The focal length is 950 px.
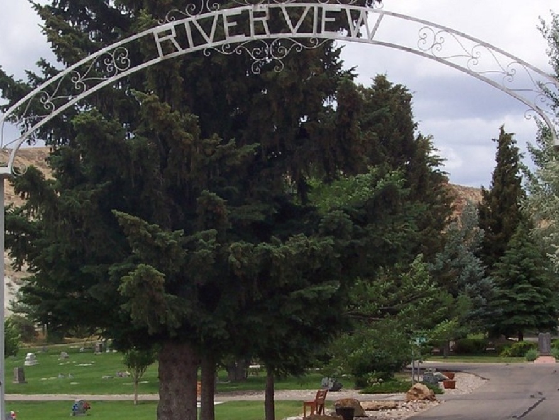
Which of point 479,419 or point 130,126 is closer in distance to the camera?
point 130,126

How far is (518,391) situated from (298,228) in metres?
16.1

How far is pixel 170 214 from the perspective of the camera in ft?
46.1

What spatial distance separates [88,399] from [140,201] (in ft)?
63.1

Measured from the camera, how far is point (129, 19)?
15.3m

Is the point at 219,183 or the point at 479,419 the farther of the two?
the point at 479,419

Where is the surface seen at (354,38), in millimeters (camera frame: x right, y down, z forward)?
(850, -1934, 10702)

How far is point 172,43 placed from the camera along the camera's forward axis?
13028mm

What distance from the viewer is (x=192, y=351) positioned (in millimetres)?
14397

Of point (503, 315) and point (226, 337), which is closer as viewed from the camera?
point (226, 337)

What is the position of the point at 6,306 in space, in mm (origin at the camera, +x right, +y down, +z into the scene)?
(-20323, 7165, 70535)

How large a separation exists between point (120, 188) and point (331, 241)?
321 cm

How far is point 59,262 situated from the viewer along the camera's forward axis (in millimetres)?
13492

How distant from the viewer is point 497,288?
5025 cm

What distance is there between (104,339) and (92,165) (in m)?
4.11

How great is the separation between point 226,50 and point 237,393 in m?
19.7

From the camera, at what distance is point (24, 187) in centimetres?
1249

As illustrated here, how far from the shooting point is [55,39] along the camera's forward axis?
13.7 metres

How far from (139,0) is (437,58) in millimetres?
5426

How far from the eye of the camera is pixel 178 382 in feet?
47.7

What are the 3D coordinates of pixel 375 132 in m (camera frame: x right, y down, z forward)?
(1.57, -1.26, 15.46)

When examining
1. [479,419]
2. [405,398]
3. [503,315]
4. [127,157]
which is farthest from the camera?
[503,315]

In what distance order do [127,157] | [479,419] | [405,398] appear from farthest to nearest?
[405,398]
[479,419]
[127,157]
